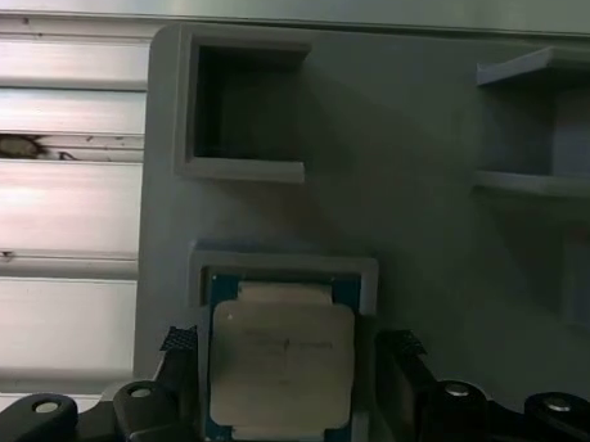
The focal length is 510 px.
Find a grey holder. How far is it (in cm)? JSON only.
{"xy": [573, 118], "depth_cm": 15.6}
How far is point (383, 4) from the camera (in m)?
0.172
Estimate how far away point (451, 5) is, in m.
0.172
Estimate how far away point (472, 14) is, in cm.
17.3
